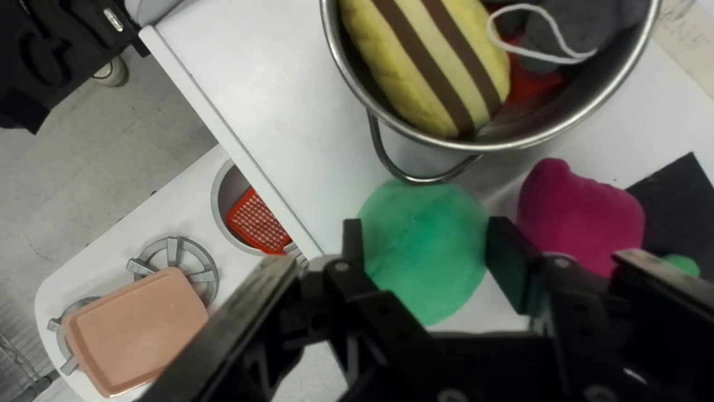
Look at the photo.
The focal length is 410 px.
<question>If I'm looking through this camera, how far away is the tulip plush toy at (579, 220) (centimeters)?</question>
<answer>around 17.2 centimetres</answer>
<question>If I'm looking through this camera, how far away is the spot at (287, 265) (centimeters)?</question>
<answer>around 12.1 centimetres</answer>
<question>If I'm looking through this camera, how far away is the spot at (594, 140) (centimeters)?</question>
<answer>around 20.7 centimetres</answer>
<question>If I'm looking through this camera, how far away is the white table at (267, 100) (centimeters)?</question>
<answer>around 21.5 centimetres</answer>
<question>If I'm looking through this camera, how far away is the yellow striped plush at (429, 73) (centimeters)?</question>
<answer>around 15.8 centimetres</answer>
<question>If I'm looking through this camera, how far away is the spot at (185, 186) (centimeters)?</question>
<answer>around 61.5 centimetres</answer>
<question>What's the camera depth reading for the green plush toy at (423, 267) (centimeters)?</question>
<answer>around 15.7 centimetres</answer>
